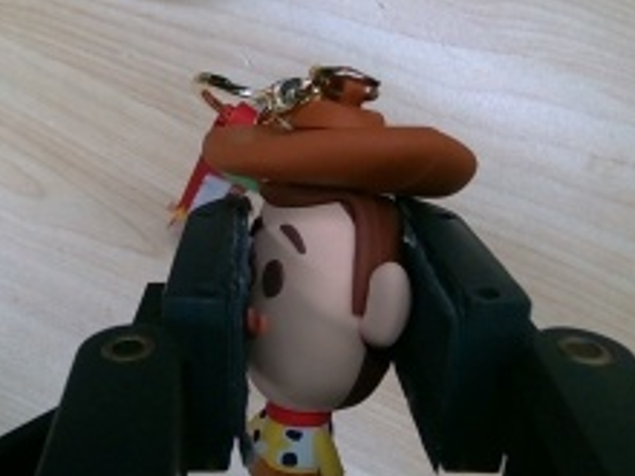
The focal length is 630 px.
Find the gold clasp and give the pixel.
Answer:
(284, 99)

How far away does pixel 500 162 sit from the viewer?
0.830 ft

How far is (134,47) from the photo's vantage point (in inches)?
9.15

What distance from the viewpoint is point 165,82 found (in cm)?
23.4

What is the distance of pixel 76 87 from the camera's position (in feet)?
0.754

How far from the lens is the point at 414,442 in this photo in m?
0.250

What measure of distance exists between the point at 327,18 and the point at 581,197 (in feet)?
0.403

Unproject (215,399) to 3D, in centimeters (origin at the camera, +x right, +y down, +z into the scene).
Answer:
(-1.3, 2.0, 7.7)

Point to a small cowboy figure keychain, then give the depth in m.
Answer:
[313, 301], 0.089 m

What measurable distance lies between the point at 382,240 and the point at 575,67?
20.2 centimetres

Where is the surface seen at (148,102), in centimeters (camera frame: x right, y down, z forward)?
(-6.4, -5.2, 23.4)

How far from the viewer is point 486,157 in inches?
9.93

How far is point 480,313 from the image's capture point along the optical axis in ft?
0.247

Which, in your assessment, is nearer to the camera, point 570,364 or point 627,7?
point 570,364

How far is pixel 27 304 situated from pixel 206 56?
11.6 centimetres

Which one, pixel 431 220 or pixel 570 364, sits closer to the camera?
pixel 570 364

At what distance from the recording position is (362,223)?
91 millimetres

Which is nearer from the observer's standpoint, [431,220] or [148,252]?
[431,220]

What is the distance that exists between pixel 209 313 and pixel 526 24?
0.731 ft
